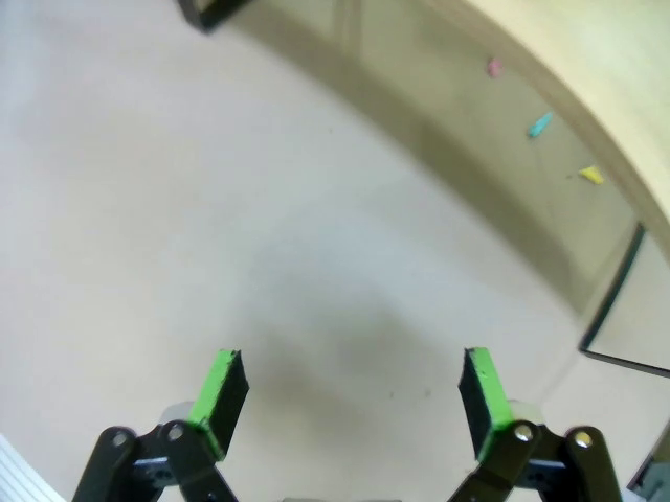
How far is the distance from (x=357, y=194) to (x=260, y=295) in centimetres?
7.5

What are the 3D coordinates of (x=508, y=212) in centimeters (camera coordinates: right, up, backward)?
(10.3, 2.9, -20.1)

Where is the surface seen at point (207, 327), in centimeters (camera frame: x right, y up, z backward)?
(-6.6, -3.5, -19.8)

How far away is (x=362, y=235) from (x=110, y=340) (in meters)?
0.157

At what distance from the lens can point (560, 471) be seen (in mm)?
79

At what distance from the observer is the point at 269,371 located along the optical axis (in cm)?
19.7

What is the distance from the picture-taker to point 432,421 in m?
0.192

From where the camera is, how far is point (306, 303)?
19.9 cm

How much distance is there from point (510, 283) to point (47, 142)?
29.6 centimetres

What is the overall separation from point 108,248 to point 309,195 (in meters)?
0.119

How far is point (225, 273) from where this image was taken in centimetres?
19.9

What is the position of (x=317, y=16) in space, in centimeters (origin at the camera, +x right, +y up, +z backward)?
(-0.7, 14.9, -19.7)

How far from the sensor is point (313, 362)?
0.646ft

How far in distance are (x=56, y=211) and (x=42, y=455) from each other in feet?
0.561

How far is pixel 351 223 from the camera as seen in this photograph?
0.201 m

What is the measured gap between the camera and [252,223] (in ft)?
0.652

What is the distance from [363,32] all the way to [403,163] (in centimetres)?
8.5

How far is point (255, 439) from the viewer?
0.637ft
